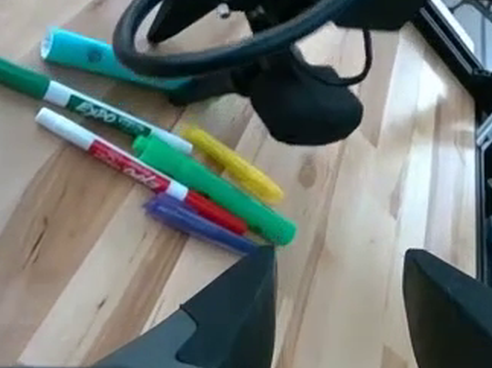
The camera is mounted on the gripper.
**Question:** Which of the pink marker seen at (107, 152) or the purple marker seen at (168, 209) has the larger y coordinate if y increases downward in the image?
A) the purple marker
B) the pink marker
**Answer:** A

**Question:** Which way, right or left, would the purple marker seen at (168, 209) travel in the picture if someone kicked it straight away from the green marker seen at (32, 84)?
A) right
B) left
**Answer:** A

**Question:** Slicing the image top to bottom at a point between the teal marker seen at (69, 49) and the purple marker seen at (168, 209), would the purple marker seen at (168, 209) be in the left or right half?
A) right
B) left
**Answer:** A

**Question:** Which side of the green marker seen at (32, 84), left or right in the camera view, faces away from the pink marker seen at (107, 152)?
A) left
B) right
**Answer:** A

